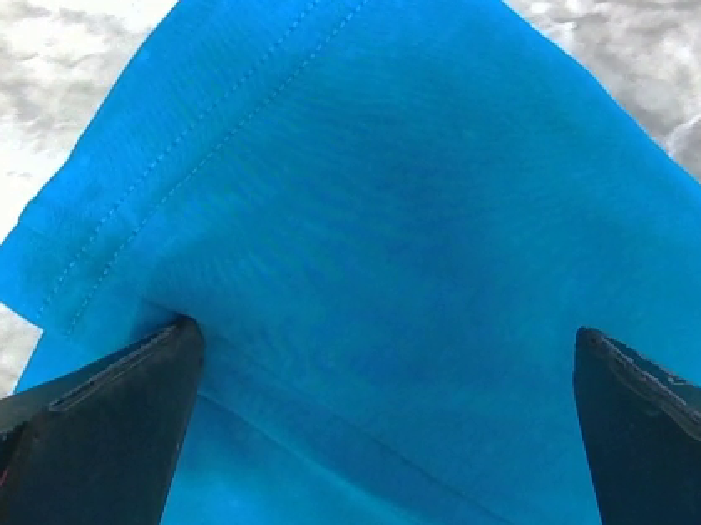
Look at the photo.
Input: Find the distance between the point at 32,505 and the camera. Report lengths in centimeters. Leave out the unit.
Output: 9.0
Input: Tell me the distance between the point at 184,263 and the point at 641,161. Report lengths in centimeters. Leave out the unit.
Output: 10.9
Input: The point at 477,345 and the point at 29,42: which is further from the camera?
Output: point at 477,345
Input: Depth estimate for the point at 0,136, please. Report lengths in centimeters. Leave out the unit.
Output: 14.3
Input: Say the depth of the point at 678,127. Report lengths in centimeters. Leave out the unit.
Output: 15.3
Input: Tell me the distance between the camera and the point at 641,161. Report lengths in centimeters. Leave out the unit.
Output: 15.2
